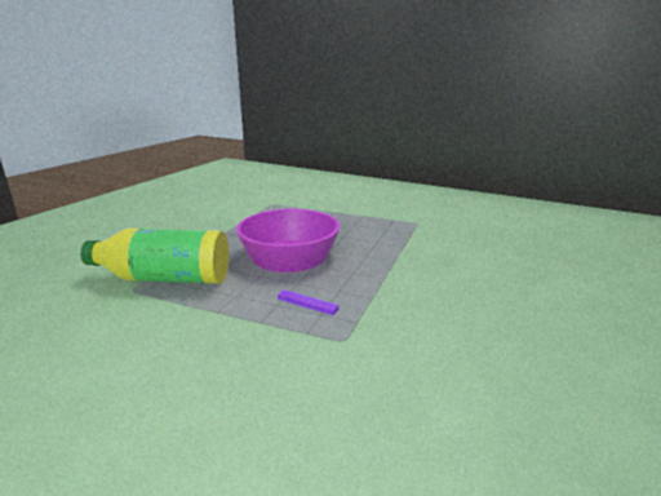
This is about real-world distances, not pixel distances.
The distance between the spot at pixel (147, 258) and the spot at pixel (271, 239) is 182 mm.
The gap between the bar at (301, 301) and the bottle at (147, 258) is 73 mm.
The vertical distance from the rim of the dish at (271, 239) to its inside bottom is 40 mm.
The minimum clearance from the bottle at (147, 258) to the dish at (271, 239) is 15 mm.
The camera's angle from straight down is 66°.
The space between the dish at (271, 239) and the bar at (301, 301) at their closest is 46 mm.
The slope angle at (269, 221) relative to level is 71°.
